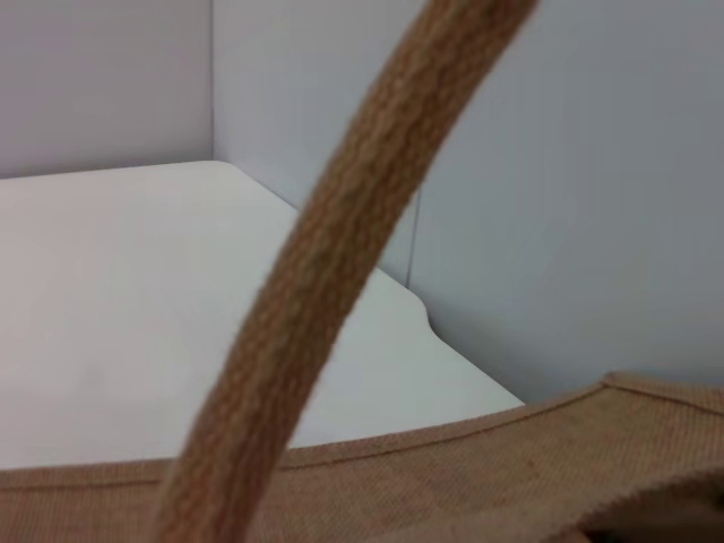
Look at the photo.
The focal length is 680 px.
Relative to the camera, the spot at pixel (16, 221) sits at a depth of 0.596 metres.
The distance separating the spot at pixel (43, 472) and the spot at pixel (163, 317) is roughly 0.167 metres.
For the spot at pixel (655, 89) versus the spot at pixel (163, 317), the deeper object is the spot at pixel (163, 317).
Between the spot at pixel (500, 151) and the spot at pixel (43, 472), the one lying at greater depth is the spot at pixel (500, 151).
The distance between the lens and the spot at pixel (475, 285) is 0.466 metres.
The 3D distance between the spot at pixel (16, 221) and the spot at pixel (655, 89) comes to 0.516 metres.
